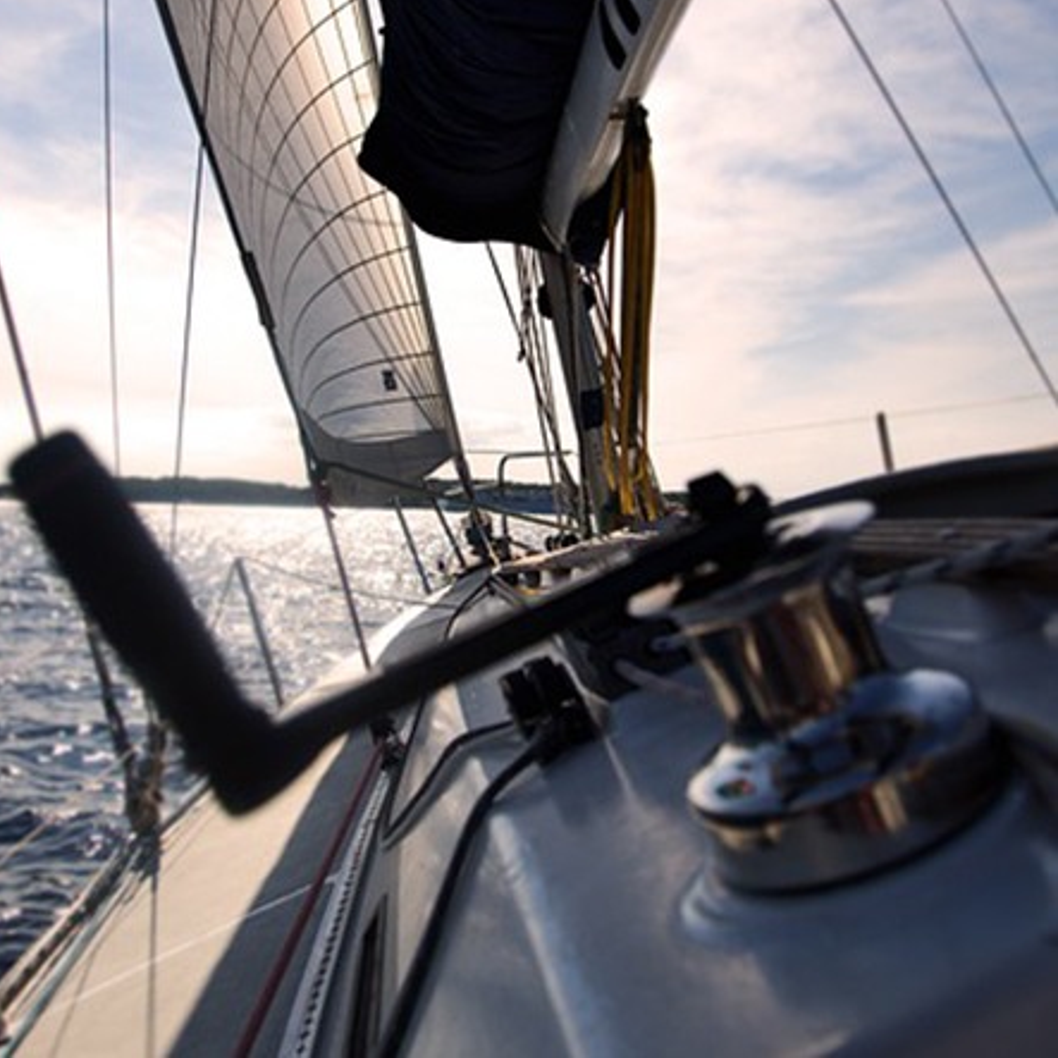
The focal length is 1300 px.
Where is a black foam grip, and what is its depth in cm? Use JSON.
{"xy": [149, 614], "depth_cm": 42.2}
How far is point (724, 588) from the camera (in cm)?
49.4
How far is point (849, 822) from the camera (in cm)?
49.9
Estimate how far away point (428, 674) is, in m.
0.433
